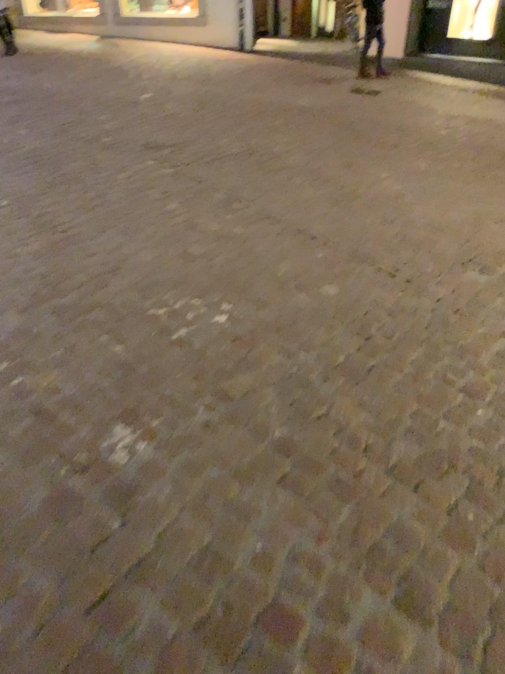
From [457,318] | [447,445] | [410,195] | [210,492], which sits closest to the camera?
[210,492]

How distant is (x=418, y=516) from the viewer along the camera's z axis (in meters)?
1.61

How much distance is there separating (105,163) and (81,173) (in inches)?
13.4

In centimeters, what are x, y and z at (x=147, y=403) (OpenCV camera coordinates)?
(-37, 26, 195)

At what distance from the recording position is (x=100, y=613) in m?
1.27

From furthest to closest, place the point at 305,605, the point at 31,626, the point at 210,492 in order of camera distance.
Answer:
the point at 210,492 → the point at 305,605 → the point at 31,626

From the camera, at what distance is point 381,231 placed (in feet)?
12.3

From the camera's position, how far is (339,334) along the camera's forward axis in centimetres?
249

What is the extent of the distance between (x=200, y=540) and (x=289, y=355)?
988 mm

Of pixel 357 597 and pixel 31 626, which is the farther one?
pixel 357 597

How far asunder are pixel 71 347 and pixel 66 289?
0.50 metres

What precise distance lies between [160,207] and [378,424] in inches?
90.1

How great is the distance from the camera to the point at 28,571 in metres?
1.35

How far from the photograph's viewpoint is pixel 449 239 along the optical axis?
375cm

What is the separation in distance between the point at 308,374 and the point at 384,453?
1.56 ft

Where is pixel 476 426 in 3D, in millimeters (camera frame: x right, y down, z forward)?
(816, 351, 2016)

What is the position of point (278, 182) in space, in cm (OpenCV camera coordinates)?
(22, -118, 443)

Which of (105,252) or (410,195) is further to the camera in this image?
(410,195)

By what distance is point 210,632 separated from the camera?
1.25 m

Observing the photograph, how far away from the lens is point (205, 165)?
460 cm

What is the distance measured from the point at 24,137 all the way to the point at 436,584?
15.9 feet

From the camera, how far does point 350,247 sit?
3.43 meters

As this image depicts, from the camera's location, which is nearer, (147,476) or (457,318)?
(147,476)
